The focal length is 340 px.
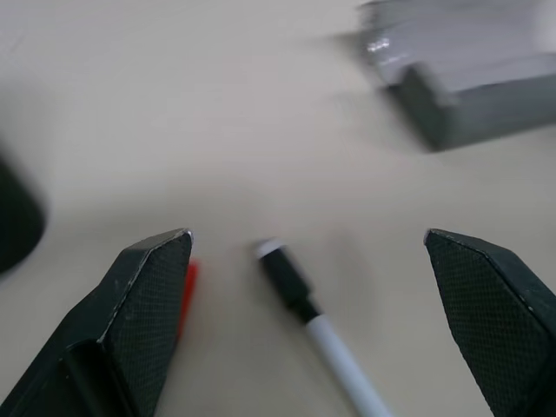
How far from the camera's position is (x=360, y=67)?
0.793 feet

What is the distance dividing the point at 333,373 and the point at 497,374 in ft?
0.23

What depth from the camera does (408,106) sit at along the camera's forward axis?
21.5 cm

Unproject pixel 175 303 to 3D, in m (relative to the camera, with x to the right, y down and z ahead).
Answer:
(-0.026, 0.023, 0.086)

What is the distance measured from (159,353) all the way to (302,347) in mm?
75

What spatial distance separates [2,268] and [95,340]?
0.13 m

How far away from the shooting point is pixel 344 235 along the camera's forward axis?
162mm

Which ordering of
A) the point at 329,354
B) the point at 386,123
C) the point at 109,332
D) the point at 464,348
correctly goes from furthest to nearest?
the point at 386,123, the point at 329,354, the point at 464,348, the point at 109,332

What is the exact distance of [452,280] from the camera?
0.09 metres

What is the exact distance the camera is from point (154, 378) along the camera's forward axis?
6.9 cm

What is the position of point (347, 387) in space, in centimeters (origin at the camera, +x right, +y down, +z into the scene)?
(2.6, 6.6, 12.6)

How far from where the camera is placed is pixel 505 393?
0.07 meters

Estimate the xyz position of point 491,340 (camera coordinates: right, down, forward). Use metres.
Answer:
(0.044, 0.027, 0.070)

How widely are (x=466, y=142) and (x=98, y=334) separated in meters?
0.21

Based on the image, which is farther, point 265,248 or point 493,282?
point 265,248

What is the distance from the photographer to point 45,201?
17.3 centimetres

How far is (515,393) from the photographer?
2.50 inches

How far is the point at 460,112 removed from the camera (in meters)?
0.19

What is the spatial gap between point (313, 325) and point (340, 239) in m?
0.04

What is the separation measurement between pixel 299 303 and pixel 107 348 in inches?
3.78

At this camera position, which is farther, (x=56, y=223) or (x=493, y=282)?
(x=56, y=223)

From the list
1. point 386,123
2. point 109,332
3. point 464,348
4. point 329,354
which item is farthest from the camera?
point 386,123

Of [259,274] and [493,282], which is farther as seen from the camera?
[259,274]
